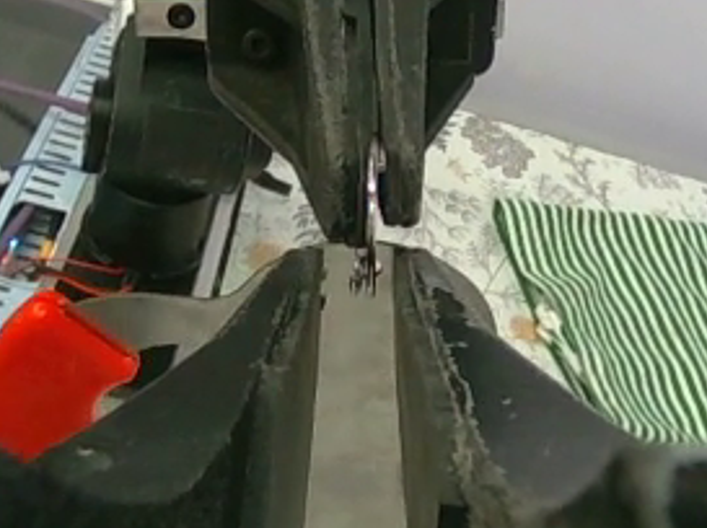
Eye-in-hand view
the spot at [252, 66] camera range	19.8 cm
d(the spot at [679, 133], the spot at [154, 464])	84.6 cm
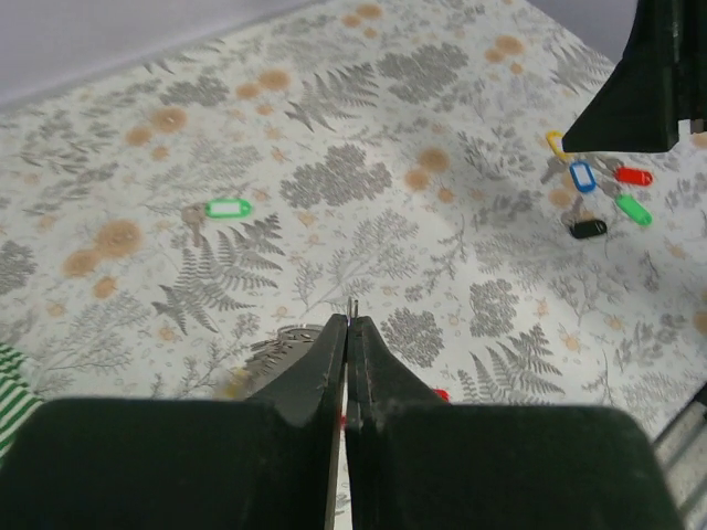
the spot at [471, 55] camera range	63.2 cm
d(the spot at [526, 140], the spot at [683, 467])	39.7 cm
